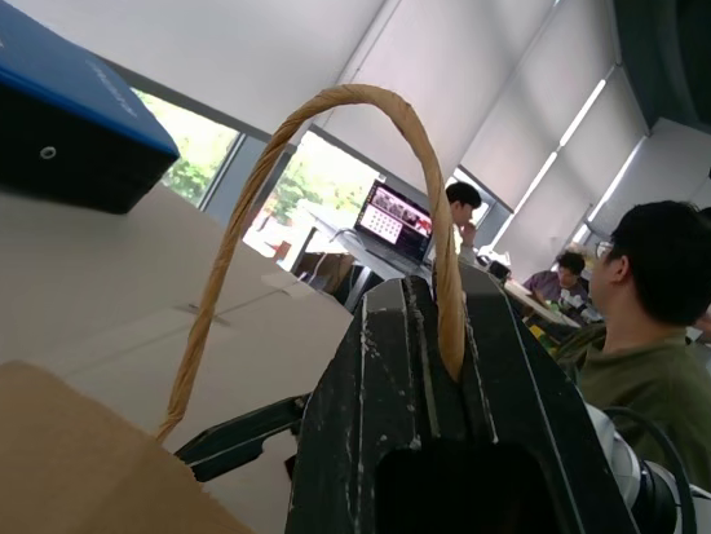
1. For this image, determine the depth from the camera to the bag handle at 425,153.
around 3.2 in
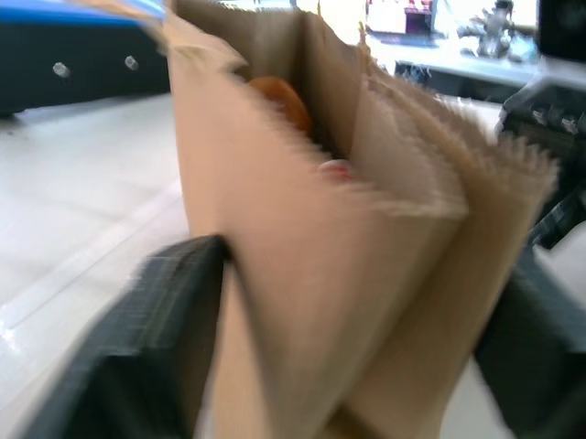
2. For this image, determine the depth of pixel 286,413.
around 3.0 in
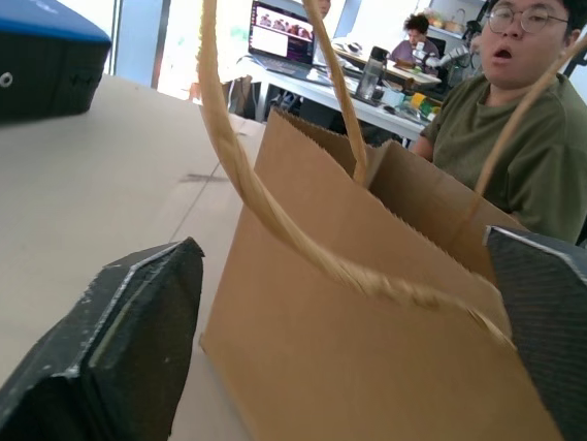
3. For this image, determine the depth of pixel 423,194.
around 10.7 in
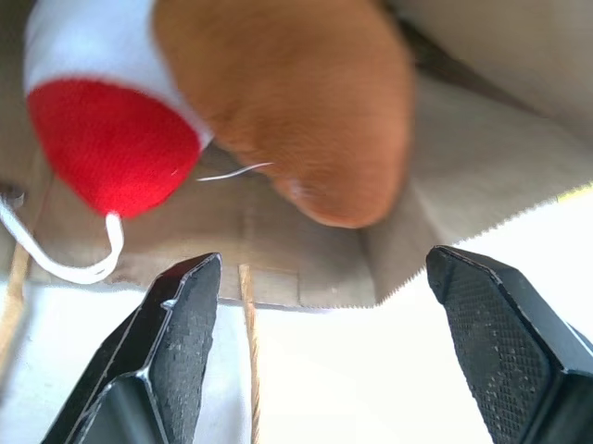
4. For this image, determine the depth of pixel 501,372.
around 2.8 in
